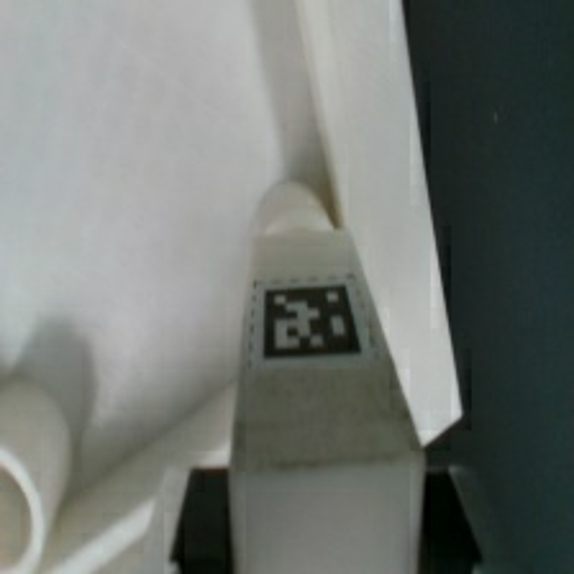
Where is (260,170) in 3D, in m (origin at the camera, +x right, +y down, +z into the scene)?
(-0.012, -0.023, 0.150)

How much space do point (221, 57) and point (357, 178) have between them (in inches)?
2.12

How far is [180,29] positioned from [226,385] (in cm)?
7.8

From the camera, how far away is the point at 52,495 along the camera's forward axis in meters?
0.148

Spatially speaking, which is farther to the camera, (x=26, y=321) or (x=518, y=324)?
(x=518, y=324)

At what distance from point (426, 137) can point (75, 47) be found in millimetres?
127

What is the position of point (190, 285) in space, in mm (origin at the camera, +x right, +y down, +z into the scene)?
(-39, 1, 156)

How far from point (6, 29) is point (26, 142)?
0.84 inches

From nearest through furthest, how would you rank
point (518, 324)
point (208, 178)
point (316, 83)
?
point (316, 83) < point (208, 178) < point (518, 324)

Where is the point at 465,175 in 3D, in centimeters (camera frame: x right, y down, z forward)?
(6.9, -2.4, 16.0)

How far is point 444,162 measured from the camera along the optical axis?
15.8cm

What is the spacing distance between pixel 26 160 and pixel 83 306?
3.4 centimetres

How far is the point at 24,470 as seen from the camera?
13.8 centimetres

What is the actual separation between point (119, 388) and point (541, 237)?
17.5 centimetres

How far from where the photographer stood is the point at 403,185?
12.9cm

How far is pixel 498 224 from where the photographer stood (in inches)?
6.50

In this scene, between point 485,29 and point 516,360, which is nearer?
point 485,29

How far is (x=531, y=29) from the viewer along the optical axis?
152 millimetres

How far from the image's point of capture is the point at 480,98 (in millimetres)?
155

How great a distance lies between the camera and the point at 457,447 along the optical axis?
0.600 ft

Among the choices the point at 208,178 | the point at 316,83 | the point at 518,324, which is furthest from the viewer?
the point at 518,324

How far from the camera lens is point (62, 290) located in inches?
6.00
